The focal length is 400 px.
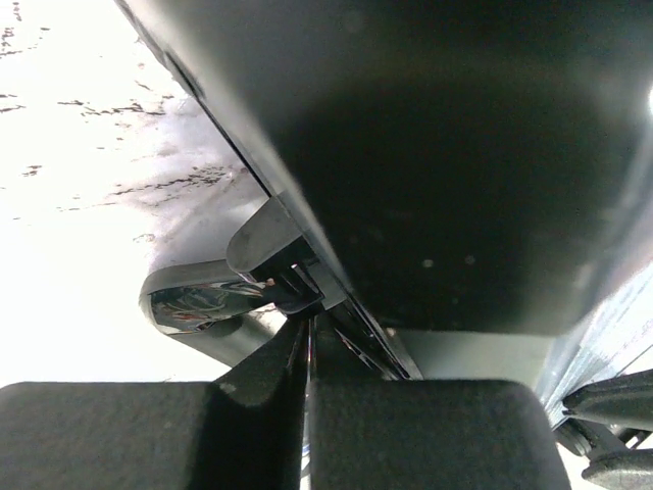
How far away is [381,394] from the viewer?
0.109ft

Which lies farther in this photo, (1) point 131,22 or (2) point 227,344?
(2) point 227,344

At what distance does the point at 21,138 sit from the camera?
0.090 m

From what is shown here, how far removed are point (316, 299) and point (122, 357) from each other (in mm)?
90

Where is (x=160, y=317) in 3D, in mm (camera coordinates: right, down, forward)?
(-53, 21, 126)

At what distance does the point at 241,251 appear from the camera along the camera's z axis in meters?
0.100

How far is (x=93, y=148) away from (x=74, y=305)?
5.6cm

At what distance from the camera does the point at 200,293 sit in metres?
0.114

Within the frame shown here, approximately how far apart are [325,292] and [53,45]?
0.275ft

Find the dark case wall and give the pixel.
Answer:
[429, 153]

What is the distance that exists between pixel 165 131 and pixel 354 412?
98 mm

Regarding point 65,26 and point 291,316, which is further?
point 291,316

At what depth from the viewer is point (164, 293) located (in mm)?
117

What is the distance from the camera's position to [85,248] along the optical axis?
0.379ft

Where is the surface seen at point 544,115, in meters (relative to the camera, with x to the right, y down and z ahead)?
(0.023, -0.014, 0.042)

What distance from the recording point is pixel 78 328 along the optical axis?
13.3 cm

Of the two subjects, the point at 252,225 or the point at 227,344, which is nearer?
the point at 252,225

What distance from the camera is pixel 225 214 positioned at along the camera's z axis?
135 mm

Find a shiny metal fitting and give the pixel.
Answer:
(199, 301)
